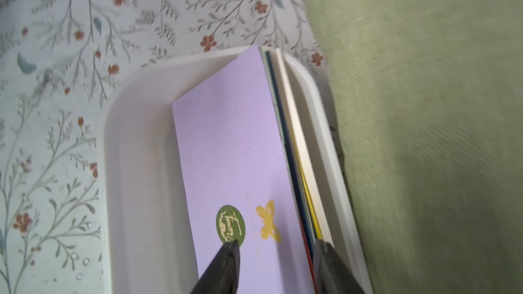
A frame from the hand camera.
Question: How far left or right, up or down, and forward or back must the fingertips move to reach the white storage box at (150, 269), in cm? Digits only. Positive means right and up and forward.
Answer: (-9.7, -6.5, 3.4)

